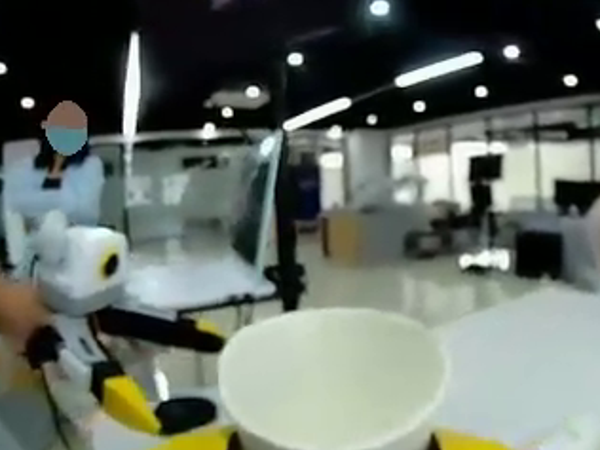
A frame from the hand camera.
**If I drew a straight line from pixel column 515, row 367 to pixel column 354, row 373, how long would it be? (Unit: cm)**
60.2 centimetres

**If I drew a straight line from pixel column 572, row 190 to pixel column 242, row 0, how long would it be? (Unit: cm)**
510.4 centimetres

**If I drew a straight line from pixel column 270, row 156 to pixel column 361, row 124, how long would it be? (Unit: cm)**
587.8 centimetres

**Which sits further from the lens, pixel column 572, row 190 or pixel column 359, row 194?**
Pixel column 359, row 194

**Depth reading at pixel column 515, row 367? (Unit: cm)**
57.2 centimetres

